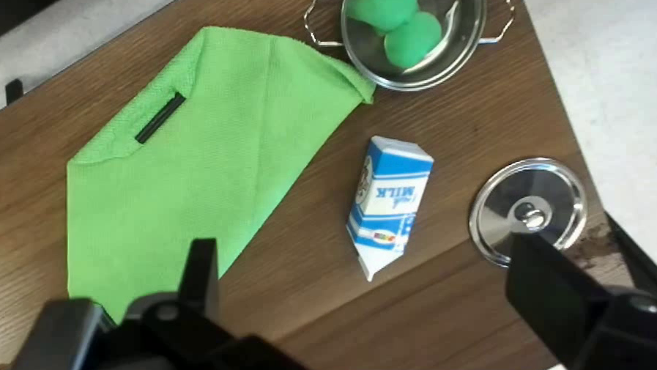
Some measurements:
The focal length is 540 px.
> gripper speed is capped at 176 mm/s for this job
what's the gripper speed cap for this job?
176 mm/s
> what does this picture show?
it's a top-down view of a wooden table with a green cloth, a milk carton, a metal pot with green round things in it and a separate lid.
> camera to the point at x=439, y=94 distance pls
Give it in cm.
42.2 cm.
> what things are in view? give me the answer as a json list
["green cloth", "metal pot", "green round objects", "milk carton", "metal lid", "wooden table", "black gripper parts"]
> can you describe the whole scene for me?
a wooden surface is seen from above with a green cloth spread on the left and a blue and white milk carton near the middle. a metal pot holding green round objects sits at the top, and a round metal lid lies on the right. black gripper parts poke in along the bottom edge.
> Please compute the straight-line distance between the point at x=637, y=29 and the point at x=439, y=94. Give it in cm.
83.7 cm.
